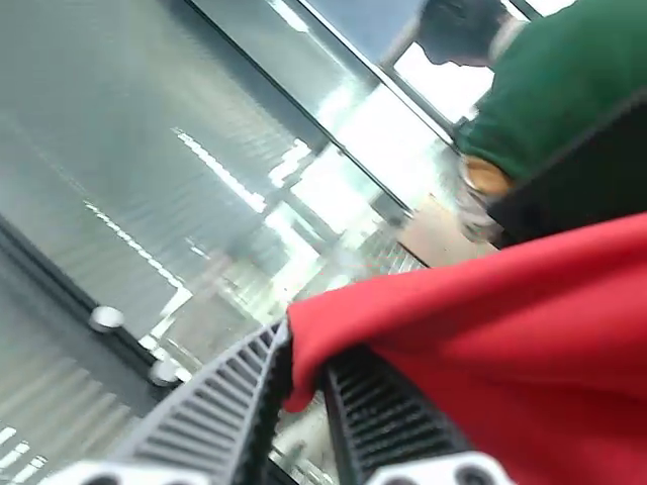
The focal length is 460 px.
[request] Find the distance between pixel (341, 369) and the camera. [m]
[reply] 0.107 m
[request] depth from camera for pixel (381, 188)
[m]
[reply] 1.462 m
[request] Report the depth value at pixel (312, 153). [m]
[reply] 1.364 m
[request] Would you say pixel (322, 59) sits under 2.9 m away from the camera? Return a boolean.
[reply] true
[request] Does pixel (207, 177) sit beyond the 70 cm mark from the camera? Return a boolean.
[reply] true
